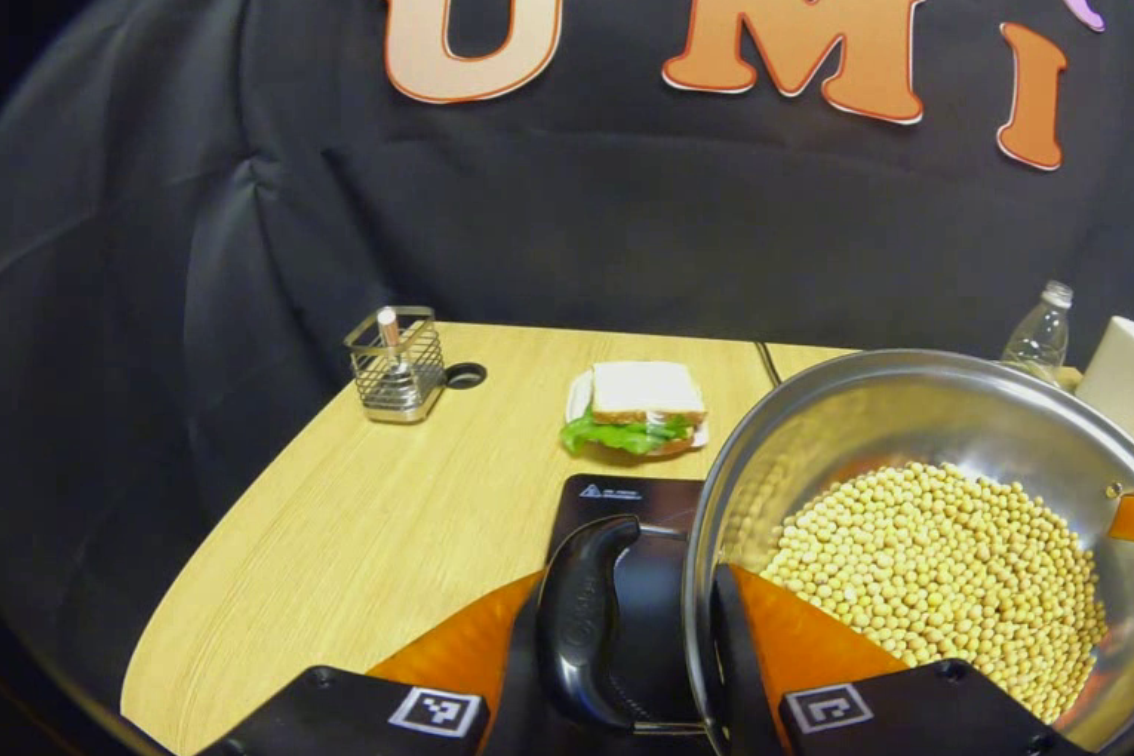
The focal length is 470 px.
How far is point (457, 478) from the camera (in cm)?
39.2
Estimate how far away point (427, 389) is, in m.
0.47
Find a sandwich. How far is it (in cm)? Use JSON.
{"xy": [642, 412], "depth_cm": 42.8}
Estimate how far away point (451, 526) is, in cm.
34.0
